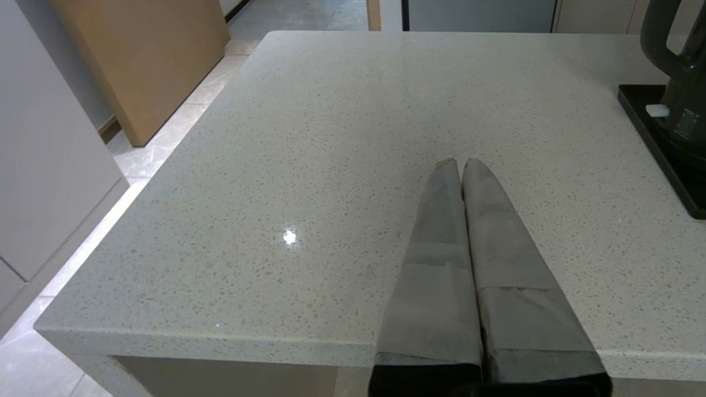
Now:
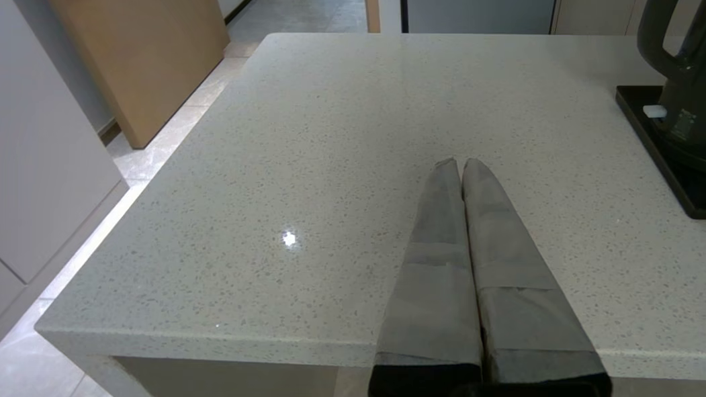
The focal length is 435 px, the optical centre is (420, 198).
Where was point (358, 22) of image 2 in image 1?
[359, 20]
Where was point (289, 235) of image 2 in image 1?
[289, 234]
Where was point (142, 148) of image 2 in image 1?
[143, 146]
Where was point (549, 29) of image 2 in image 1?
[551, 27]
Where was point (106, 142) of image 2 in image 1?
[106, 140]
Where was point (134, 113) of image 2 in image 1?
[135, 111]
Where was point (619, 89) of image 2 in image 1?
[621, 87]
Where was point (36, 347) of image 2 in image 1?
[36, 345]
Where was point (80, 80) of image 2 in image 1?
[81, 77]
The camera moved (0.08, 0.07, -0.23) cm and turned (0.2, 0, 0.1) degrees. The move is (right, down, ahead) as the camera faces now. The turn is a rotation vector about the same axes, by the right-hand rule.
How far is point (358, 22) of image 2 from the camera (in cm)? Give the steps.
In image 1: (359, 20)
Lens distortion: small
With the camera's turn undone = (359, 20) rotated by (-0.2, 0, -0.1) degrees = (359, 22)
Parallax in x = 359 - 358 = 1 px, too small to triangulate
Depth by eye: about 346.4 cm
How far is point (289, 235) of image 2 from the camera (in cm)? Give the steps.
In image 1: (289, 234)
Lens distortion: small
With the camera's turn undone = (289, 234) rotated by (-0.2, 0, -0.1) degrees = (289, 236)
Parallax in y = 236 - 235 = 1 px, too small to triangulate
Depth by eye: about 41.7 cm
